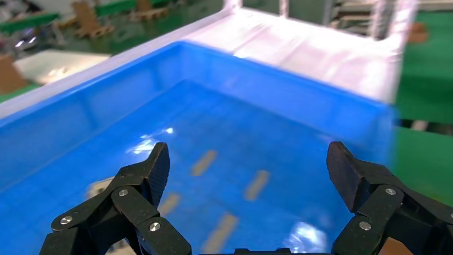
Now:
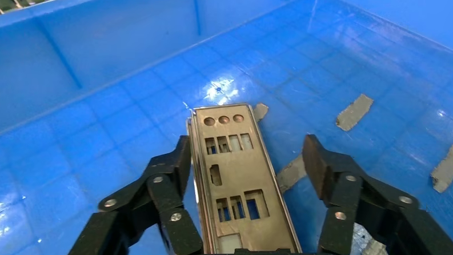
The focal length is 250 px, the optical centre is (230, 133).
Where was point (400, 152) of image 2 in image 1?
[223, 176]
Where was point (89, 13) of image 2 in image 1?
out of view
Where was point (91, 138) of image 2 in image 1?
[2, 214]
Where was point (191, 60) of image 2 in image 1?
[85, 141]
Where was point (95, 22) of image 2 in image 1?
[1, 129]
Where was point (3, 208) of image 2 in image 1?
out of view
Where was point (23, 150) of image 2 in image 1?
out of view
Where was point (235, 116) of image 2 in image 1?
hidden
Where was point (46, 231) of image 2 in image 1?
out of view
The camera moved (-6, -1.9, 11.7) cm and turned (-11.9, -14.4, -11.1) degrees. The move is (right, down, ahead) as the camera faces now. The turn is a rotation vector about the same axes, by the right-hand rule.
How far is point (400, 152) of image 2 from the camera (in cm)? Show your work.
Match in image 1: (223, 176)
Lens distortion: small
Corrected for the turn = (223, 176) rotated by (11.9, 14.4, 11.1) degrees = (283, 128)
Parallax in x = 283 - 400 = -117 px
Pixels from centre = 283 - 230 = 53 px
Depth = (focal length * move right - pixels from centre * move ahead) / parallax = (250 * (-6) - 53 * 11.7) / (-117) = (-1500 - 620.1) / (-117) = -2120.1 / (-117) = 18.1 cm
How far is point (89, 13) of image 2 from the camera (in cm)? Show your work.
Match in image 1: out of view, so can't triangulate
Depth by eye: about 18.2 cm
